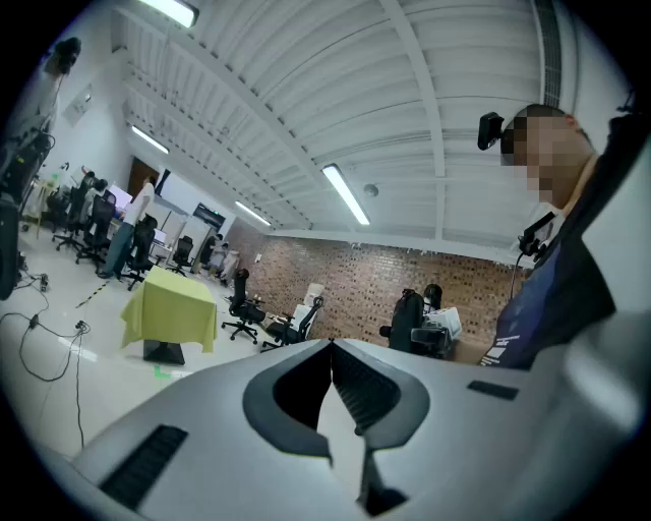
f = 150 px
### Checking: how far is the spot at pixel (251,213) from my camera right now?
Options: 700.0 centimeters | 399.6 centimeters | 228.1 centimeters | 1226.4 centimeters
399.6 centimeters

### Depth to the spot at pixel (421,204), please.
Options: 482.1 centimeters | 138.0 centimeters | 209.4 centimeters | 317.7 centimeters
209.4 centimeters

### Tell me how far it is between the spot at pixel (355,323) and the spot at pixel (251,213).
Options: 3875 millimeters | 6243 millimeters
3875 millimeters

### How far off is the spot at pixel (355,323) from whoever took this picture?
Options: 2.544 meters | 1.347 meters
2.544 meters

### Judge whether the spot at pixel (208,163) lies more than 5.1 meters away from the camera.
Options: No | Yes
No

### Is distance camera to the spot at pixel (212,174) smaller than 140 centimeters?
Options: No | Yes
No

